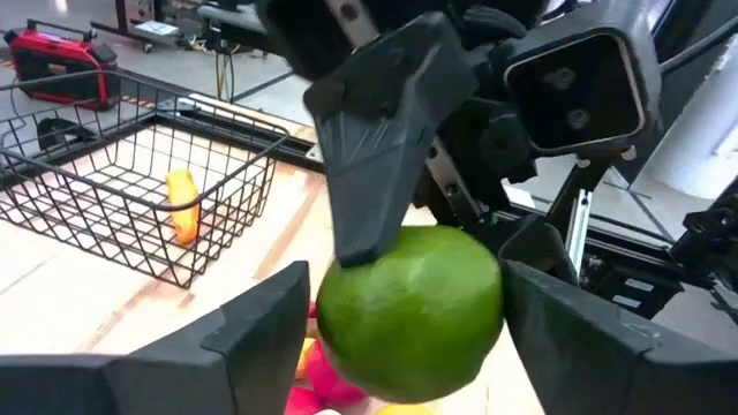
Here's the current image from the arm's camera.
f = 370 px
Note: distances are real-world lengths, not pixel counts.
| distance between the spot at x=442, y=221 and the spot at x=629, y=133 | 84 millimeters |
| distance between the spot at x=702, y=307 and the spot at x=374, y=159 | 2784 millimeters |
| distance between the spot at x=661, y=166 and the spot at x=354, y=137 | 4298 millimeters |
